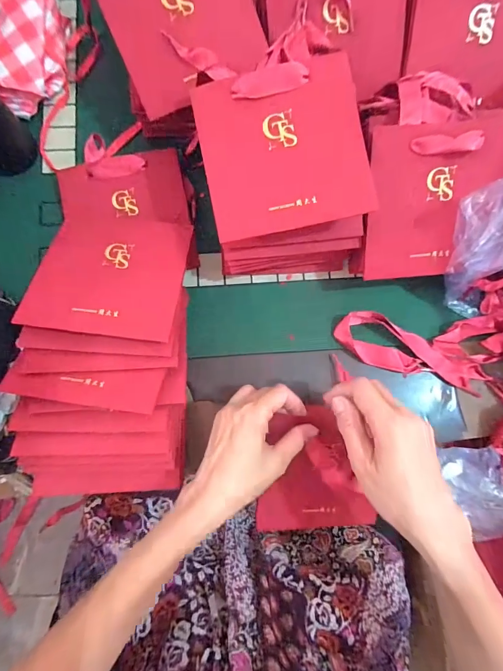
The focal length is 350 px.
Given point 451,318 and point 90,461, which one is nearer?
point 90,461

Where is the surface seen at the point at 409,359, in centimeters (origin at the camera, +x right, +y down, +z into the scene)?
(17.8, 2.6, 39.1)

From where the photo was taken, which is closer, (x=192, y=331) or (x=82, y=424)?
(x=82, y=424)

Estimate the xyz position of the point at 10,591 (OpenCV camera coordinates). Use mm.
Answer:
(-538, 573, 778)

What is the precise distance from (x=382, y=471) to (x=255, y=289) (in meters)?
0.239

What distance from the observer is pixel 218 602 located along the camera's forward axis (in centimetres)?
38.2

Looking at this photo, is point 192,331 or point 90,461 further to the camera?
point 192,331

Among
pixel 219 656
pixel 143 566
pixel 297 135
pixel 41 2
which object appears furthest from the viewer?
pixel 41 2

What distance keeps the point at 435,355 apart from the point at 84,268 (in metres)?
0.386

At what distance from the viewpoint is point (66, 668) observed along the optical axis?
260mm

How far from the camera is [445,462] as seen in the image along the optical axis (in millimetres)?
524

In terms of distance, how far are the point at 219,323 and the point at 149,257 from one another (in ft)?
0.357

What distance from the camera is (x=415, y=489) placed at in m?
0.264

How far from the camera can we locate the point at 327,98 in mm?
298

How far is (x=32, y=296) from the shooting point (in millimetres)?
321

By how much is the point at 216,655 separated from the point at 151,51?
1.935ft

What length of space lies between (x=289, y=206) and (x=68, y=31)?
15.67 inches

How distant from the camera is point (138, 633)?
0.369 meters

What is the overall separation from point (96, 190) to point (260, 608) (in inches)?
19.42

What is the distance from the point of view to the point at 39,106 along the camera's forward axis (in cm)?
42.1

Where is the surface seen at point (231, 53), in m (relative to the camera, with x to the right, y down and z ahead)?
(-0.020, -0.277, 0.341)

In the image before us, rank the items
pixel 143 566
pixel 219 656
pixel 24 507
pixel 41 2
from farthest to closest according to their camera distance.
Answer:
1. pixel 24 507
2. pixel 41 2
3. pixel 219 656
4. pixel 143 566

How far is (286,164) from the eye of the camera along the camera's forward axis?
1.006 feet
